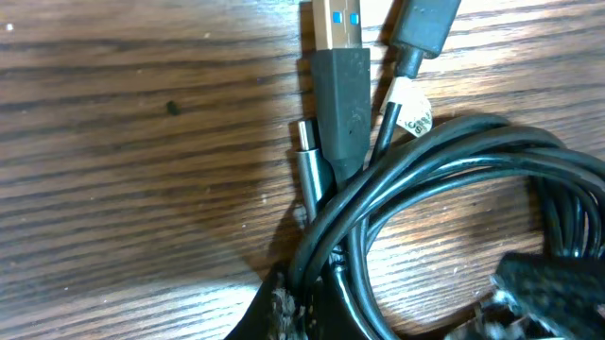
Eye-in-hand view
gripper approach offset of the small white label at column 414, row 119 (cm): 1.1
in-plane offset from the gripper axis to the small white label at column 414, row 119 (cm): right 3.1, up 4.8
